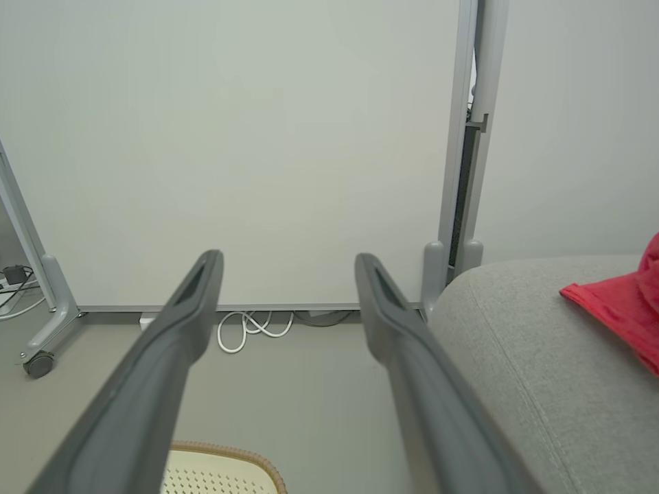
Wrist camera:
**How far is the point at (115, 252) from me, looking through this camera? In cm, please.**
Roughly 77.7 centimeters.

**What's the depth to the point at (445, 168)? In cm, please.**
68.7 centimeters.

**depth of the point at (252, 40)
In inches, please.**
The depth is 22.8 inches.

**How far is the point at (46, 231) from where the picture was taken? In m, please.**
I'd estimate 0.752 meters.

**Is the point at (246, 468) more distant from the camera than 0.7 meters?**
no

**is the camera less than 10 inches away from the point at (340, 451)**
no

